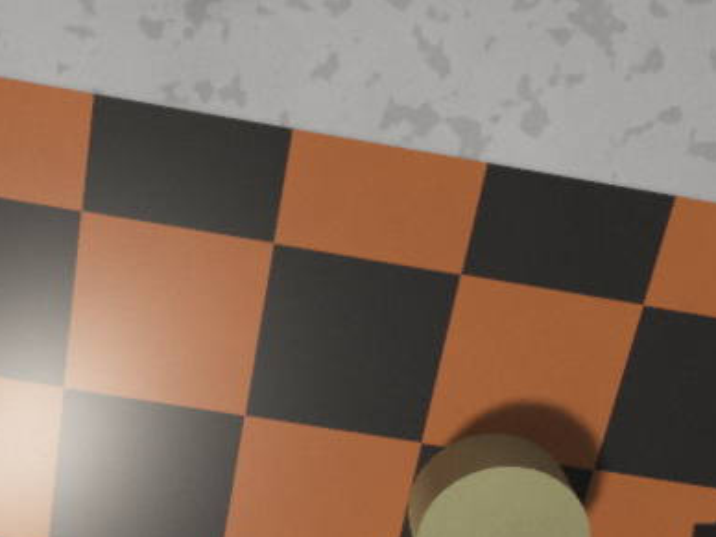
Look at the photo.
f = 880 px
Operator: Depth estimate for the cap seen at (497, 526), please. In centimeters, please. Tell me briefly.
Robot: Close to 20.7 centimetres.
Operator: Tell me how far into the scene pixel (63, 351) sits, measured from the camera. In centimeters, please. Tell me briefly.
Robot: Its depth is about 20.7 centimetres.
Operator: need distance the cap seen at (497, 526) to pixel (159, 65)
In centimeters, please. Tell me briefly.
Robot: It's about 13.0 centimetres.
Operator: Taking 29 centimetres as the threshold, is pixel (248, 146) beyond it from the camera? Reply YES or NO.
Robot: NO
